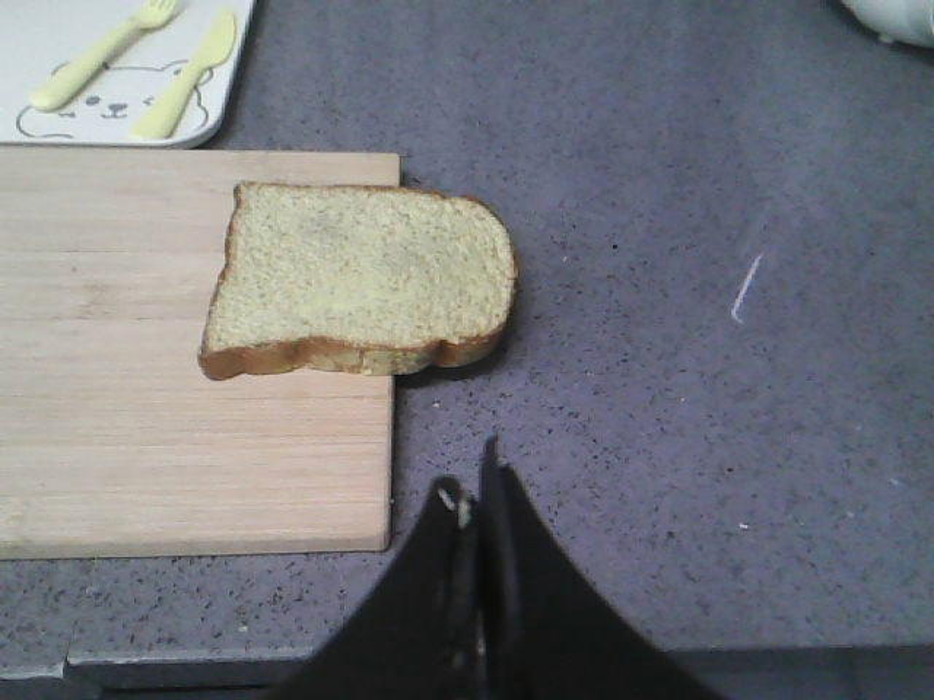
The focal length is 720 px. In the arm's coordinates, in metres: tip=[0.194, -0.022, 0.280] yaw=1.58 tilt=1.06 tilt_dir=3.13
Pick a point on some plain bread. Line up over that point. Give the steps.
Plain bread: at (361, 277)
Where the gripper would land: below the image
Error right in the image: about -0.049 m
Error up in the image: about 0.189 m
Image right, in the arm's axes = (cos(yaw), sin(yaw)) = (cos(1.58), sin(1.58)) = (-0.009, 1.000)
Image up, in the arm's axes = (-sin(yaw), cos(yaw)) = (-1.000, -0.009)
Move = error right * image right + error up * image up = -0.049 * (-0.009, 1.000) + 0.189 * (-1.000, -0.009) = (-0.189, -0.051) m
Target = tip + move = (0.194, -0.022) + (-0.189, -0.051) = (0.005, -0.073) m
Length of the move = sqrt((-0.189)^2 + (-0.051)^2) = 0.196 m
Lined up to begin with (within 0.02 m)? 0.196 >= 0.02, so no
